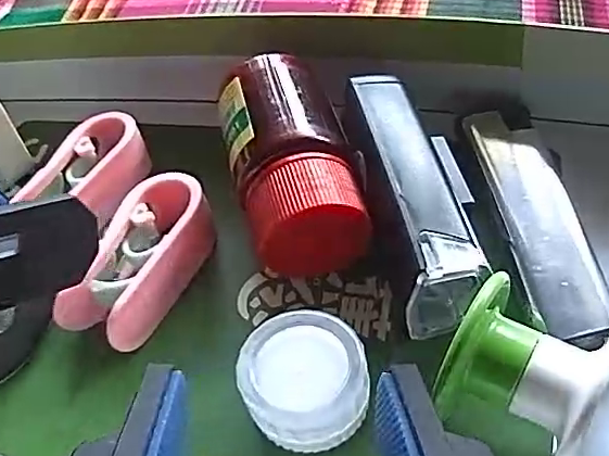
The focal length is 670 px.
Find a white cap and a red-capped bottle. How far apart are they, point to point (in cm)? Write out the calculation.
White cap: at (300, 363), depth: about 13.7 cm
Red-capped bottle: at (288, 148), depth: about 16.0 cm
Difference across the image: about 4.7 cm
Depth difference = 16.0 - 13.7 = 2.3 cm
Straight-line distance = sqrt(difference across the image^2 + depth difference^2) = sqrt(4.7^2 + 2.3^2) = 5.2 cm
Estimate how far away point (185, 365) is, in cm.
16.1
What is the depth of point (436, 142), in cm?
16.3
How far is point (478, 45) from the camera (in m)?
0.17
